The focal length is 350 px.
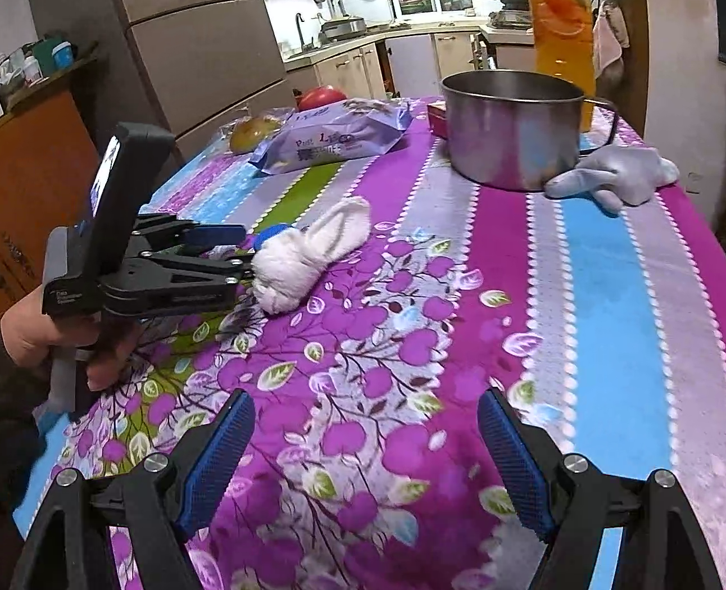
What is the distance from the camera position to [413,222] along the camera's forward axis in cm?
27.1

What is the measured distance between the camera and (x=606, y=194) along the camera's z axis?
231 millimetres

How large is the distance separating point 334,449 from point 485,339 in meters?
0.10

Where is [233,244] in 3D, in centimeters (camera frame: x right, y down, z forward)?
(-11.0, -4.3, 27.7)

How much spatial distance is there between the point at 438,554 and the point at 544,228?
0.23 meters

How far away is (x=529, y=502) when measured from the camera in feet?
0.23

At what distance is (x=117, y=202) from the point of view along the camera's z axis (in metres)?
0.13

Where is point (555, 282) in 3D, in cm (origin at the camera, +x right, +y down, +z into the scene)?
(12.4, -0.9, 19.8)

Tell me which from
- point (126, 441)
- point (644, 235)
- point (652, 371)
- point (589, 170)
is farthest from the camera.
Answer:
point (589, 170)

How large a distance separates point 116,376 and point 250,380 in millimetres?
111

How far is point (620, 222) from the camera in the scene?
0.22 meters

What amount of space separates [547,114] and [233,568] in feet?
1.18

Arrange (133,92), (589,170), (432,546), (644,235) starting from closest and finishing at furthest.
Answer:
1. (432,546)
2. (644,235)
3. (589,170)
4. (133,92)

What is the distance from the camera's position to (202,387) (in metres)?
0.20

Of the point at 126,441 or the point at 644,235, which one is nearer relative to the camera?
the point at 126,441

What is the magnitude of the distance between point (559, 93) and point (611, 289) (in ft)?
0.72

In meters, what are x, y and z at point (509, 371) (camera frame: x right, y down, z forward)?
(0.076, 0.039, 0.165)

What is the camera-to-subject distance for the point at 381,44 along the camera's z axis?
7.359 feet

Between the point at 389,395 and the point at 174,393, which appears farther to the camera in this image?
the point at 174,393

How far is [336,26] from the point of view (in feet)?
7.20

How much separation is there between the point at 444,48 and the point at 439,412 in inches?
115.14

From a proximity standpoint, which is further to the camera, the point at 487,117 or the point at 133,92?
the point at 133,92

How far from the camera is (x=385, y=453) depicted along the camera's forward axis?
0.15 metres
